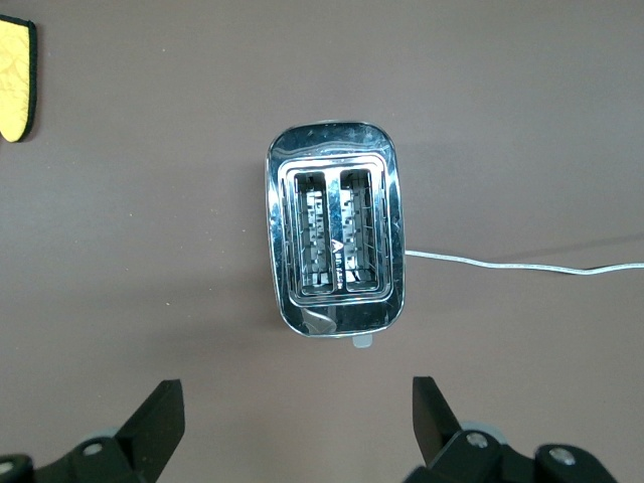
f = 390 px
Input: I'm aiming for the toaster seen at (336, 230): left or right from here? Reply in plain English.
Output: To line up with the toaster seen at (336, 230), the gripper must shift right.
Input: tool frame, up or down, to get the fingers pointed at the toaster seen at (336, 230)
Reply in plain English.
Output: To aim directly at the toaster seen at (336, 230), the end effector must shift, in its own frame, up.
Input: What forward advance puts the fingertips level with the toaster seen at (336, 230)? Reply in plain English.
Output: In the gripper's forward direction, the gap from the tips to the toaster seen at (336, 230) measures 11.2 in.
